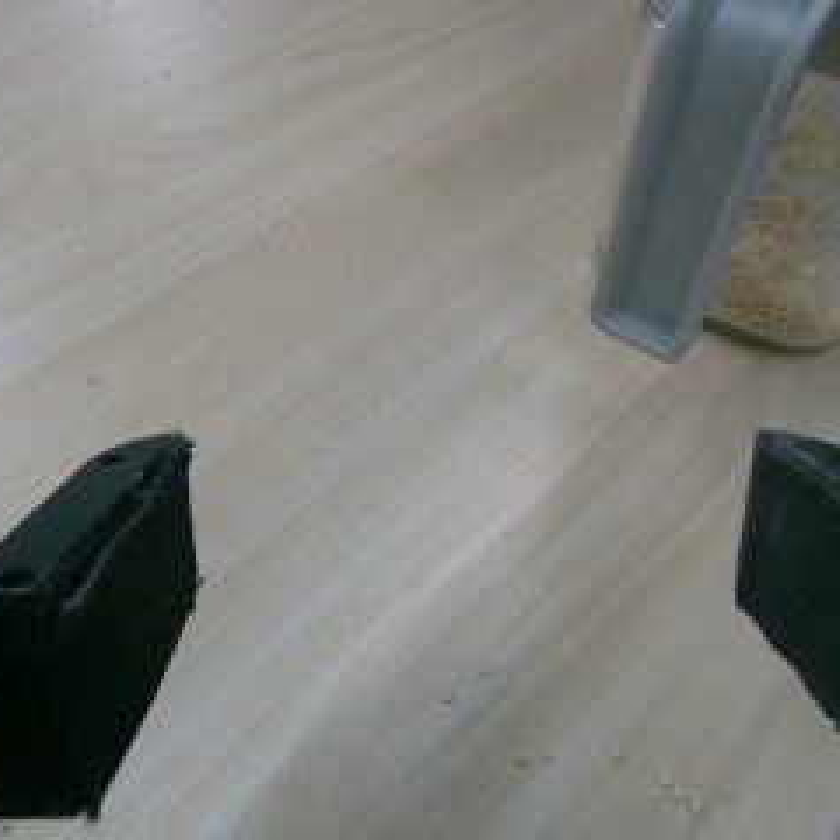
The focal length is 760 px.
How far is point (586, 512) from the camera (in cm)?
16.2
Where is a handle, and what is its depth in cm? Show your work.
Position in the image: (733, 61)
Endpoints: (634, 133), (757, 184)
Apparent size = sqrt((757 - 634)**2 + (184 - 133)**2) = 133 px
Actual size ~ 2.3 cm
Depth = focal length * actual size / apparent size = 760 * 2.3 / 133 = 13.1 cm
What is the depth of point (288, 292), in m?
0.206
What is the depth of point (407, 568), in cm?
15.4
